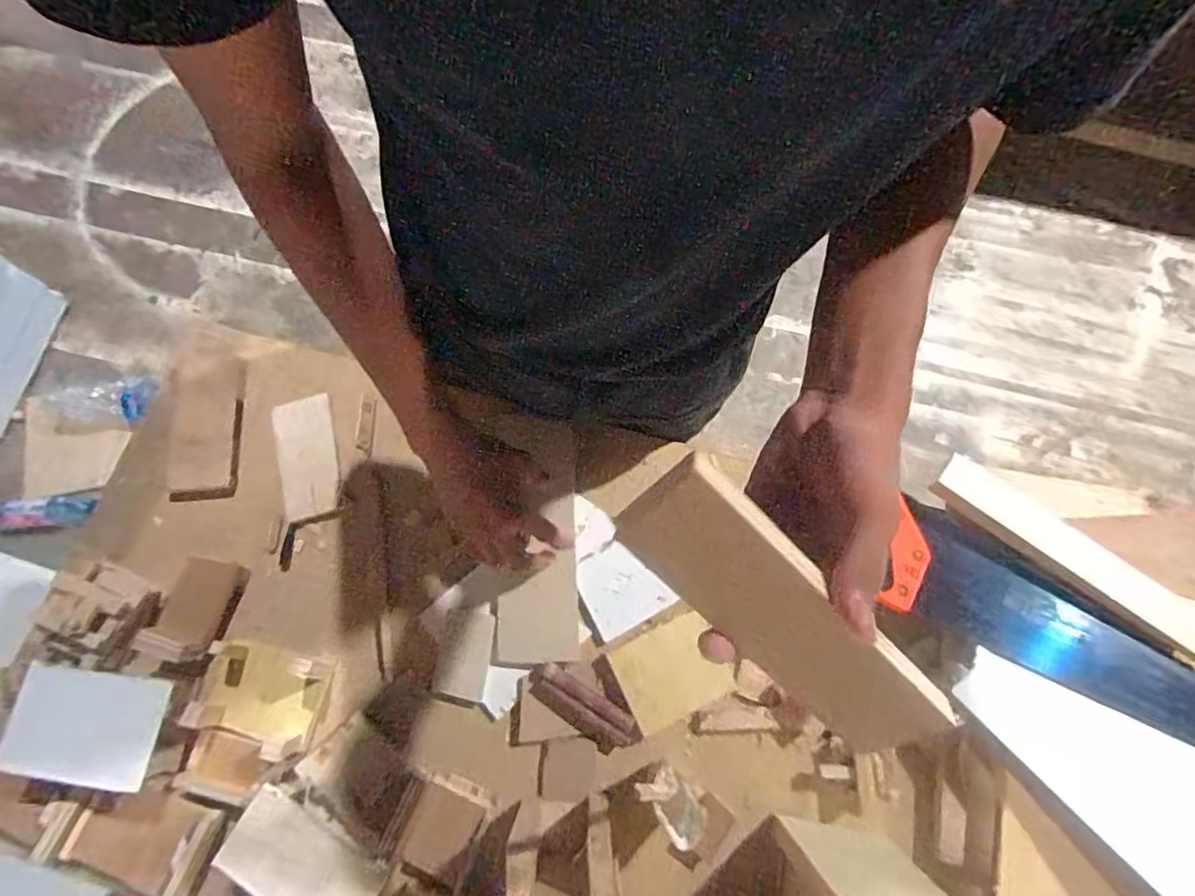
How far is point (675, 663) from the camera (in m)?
0.584
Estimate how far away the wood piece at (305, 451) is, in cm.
65.9
